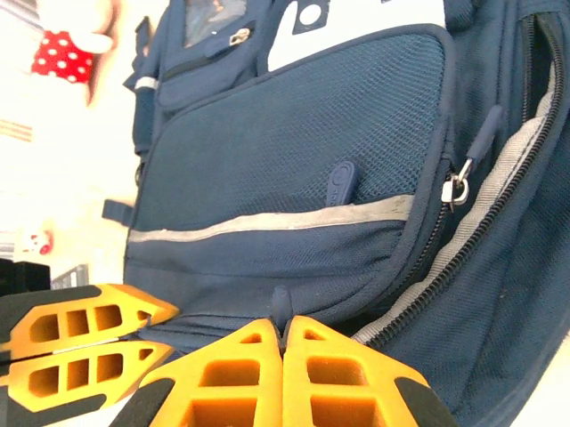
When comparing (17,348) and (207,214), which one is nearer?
(17,348)

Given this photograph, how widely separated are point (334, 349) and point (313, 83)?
143mm

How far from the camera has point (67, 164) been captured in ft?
1.76

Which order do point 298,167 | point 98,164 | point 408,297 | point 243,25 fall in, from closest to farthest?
point 408,297 < point 298,167 < point 243,25 < point 98,164

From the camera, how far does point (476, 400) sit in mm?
151

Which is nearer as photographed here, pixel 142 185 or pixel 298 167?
pixel 298 167

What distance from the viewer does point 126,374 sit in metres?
0.15

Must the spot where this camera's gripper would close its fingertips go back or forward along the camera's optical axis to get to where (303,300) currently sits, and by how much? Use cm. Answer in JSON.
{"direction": "forward", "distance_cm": 4.4}

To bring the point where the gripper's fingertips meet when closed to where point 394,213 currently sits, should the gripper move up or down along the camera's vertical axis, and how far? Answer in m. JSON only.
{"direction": "up", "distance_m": 0.033}

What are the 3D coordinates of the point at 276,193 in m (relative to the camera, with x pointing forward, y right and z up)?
(0.174, -0.003, 0.009)

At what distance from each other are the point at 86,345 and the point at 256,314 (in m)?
0.08

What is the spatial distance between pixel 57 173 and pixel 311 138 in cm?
53.2

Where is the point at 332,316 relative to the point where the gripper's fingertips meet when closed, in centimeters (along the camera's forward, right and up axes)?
(3.2, 1.7, -0.4)

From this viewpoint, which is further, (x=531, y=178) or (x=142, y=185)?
(x=142, y=185)

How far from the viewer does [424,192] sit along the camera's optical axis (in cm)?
12.7

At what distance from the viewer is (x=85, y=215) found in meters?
0.48

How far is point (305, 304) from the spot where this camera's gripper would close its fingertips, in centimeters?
4.2

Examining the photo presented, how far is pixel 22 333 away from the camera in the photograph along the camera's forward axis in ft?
0.47

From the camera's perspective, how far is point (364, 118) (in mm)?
156

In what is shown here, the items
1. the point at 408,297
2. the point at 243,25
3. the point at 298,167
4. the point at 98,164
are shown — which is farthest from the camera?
the point at 98,164

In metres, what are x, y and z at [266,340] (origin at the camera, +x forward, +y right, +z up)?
(0.079, -0.004, -0.029)

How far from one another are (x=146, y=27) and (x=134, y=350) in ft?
1.45

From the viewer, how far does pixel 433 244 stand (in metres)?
0.13

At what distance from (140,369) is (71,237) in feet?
1.36

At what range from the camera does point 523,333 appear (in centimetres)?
14.8

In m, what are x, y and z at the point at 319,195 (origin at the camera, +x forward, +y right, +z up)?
(0.156, 0.016, 0.007)
